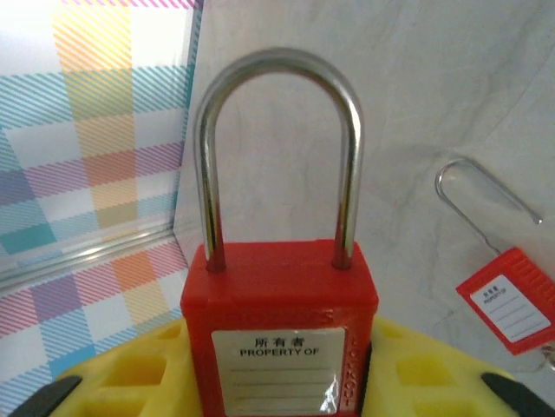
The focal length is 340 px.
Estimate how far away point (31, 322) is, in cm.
73.8
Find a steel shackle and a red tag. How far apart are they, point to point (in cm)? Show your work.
Steel shackle: at (278, 60), depth ≈ 5.7 cm
Red tag: at (509, 293), depth ≈ 17.8 cm
Gap in the image plane ≈ 14.2 cm
Depth gap = 17.8 - 5.7 = 12.1 cm
Straight-line distance = sqrt(gap in the image plane^2 + depth gap^2) = sqrt(14.2^2 + 12.1^2) = 18.7 cm
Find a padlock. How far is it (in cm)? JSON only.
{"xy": [278, 313], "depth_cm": 6.8}
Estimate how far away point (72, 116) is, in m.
0.502
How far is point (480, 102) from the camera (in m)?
0.184
